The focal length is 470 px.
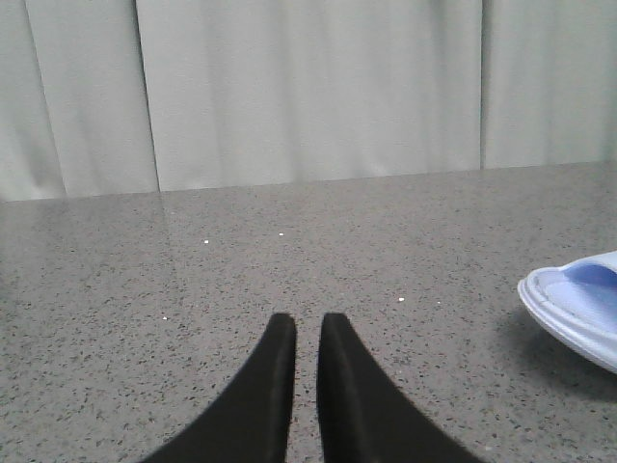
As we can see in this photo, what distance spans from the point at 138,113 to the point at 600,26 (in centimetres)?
59.9

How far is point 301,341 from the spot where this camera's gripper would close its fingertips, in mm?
184

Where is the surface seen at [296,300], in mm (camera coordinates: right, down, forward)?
(-9, 63, 342)

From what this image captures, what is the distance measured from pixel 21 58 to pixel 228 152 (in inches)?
9.98

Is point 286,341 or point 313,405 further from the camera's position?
point 313,405

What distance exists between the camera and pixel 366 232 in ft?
1.497

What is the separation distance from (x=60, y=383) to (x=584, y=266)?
31.1 centimetres

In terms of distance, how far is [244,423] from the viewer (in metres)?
0.069

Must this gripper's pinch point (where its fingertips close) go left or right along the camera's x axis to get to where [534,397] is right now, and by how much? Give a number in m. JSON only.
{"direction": "right", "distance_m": 0.112}

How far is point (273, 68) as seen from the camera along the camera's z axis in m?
0.587

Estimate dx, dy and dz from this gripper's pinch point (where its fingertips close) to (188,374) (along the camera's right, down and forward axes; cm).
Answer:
(-6.8, 5.9, 15.4)

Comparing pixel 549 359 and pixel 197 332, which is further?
pixel 197 332

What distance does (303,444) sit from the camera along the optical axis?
21.9 centimetres

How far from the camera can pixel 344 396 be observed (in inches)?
3.06

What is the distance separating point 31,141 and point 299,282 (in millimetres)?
420

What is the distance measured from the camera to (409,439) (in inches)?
2.61

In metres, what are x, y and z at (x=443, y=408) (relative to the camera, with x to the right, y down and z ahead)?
(0.066, 0.096, 0.235)

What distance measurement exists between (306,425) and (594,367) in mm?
158

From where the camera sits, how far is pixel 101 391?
26.1 centimetres

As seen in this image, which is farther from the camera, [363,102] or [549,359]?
[363,102]

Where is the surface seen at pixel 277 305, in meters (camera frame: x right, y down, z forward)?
(-0.023, 0.066, 0.336)

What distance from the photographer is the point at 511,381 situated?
9.85 inches

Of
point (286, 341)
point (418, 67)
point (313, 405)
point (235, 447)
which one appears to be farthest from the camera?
point (418, 67)

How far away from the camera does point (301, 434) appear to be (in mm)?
224

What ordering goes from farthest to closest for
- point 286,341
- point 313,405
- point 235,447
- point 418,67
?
point 418,67 > point 313,405 > point 286,341 > point 235,447

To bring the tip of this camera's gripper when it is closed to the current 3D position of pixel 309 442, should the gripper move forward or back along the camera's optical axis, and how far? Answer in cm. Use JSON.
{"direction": "forward", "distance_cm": 10.3}

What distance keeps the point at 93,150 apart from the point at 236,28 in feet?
0.760
